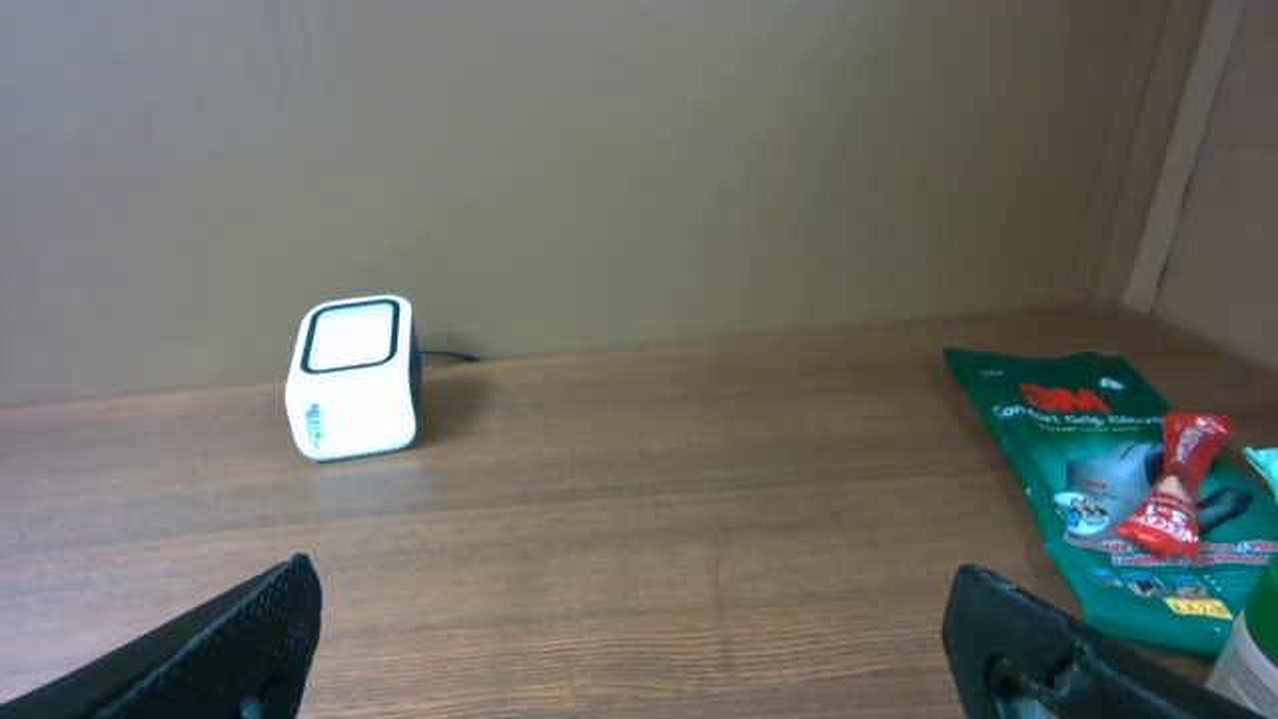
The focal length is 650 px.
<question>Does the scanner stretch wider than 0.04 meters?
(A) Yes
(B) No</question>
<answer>A</answer>
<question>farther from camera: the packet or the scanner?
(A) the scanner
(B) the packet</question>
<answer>A</answer>
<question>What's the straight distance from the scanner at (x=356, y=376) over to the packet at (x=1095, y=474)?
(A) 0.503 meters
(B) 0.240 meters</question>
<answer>A</answer>
